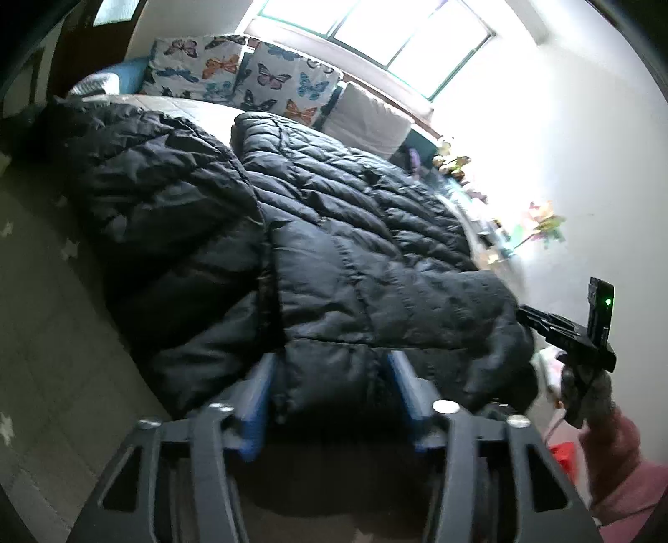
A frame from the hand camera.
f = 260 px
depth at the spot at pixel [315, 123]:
150.7 cm
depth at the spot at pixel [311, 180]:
27.4 cm
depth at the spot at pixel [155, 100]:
31.1 cm
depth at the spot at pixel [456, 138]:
192.0 cm
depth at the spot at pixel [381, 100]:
150.1 cm
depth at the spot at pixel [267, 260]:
16.0 cm
